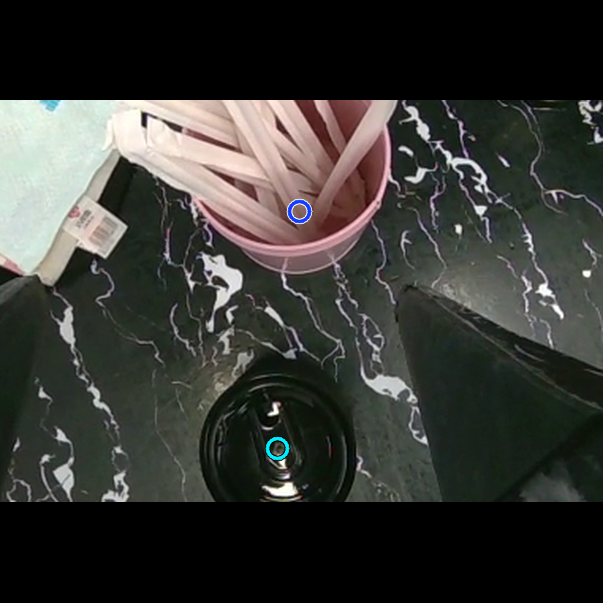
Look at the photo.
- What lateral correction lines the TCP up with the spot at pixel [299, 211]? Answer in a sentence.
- The lateral offset of the spot at pixel [299, 211] from the gripper fingertips is 0.045 metres right.
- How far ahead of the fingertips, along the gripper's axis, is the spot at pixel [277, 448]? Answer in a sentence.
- The forward distance from the fingertips along the gripper's axis to the spot at pixel [277, 448] is 0.050 metres.
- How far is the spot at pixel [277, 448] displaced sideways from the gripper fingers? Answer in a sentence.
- Taken left-right from the claw, the spot at pixel [277, 448] is located 0.030 metres right.
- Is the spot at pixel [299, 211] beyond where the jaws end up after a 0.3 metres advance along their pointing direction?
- No
